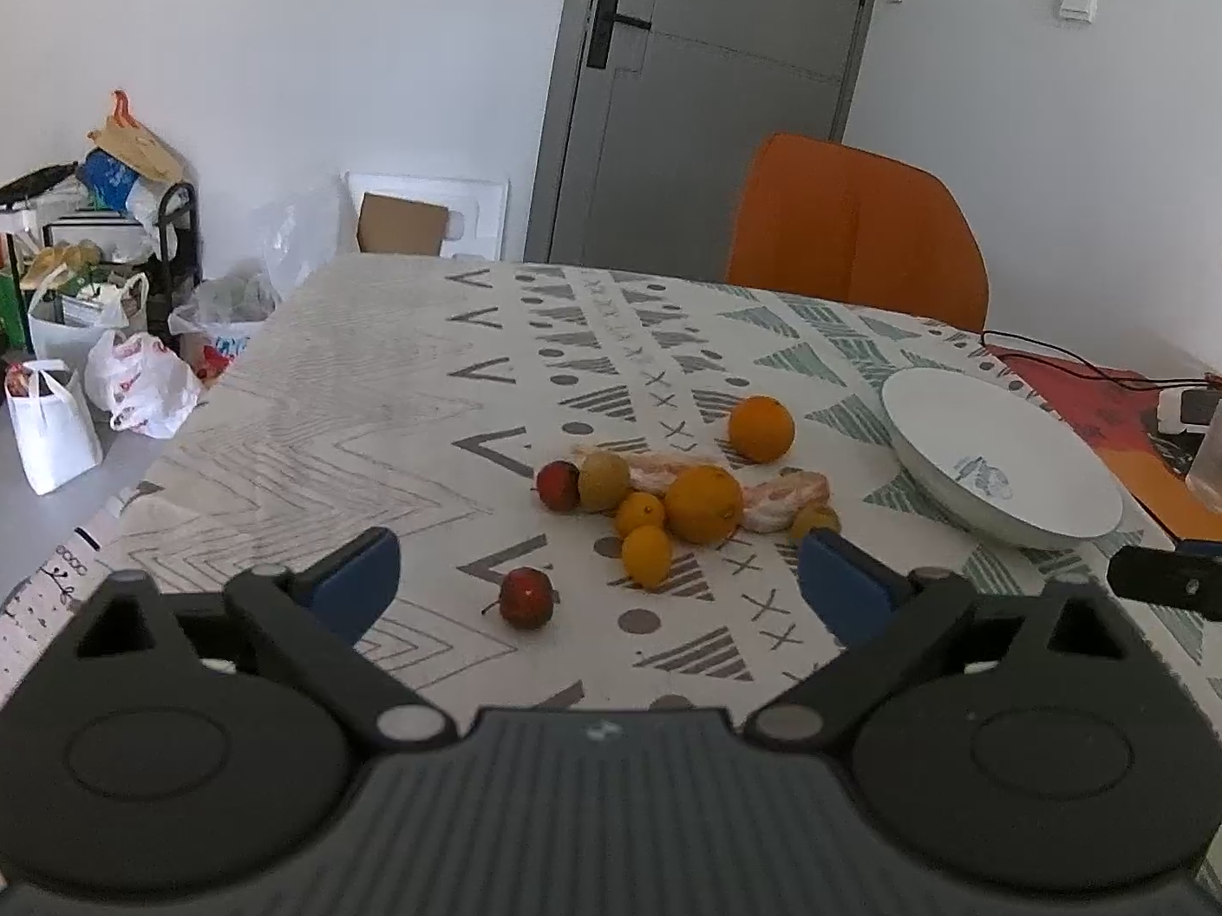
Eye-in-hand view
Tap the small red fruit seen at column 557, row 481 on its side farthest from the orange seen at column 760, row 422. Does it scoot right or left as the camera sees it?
right
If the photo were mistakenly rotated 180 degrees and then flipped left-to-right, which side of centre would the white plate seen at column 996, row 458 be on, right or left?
right
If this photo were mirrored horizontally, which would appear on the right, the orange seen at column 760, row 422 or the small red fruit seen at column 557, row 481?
the small red fruit
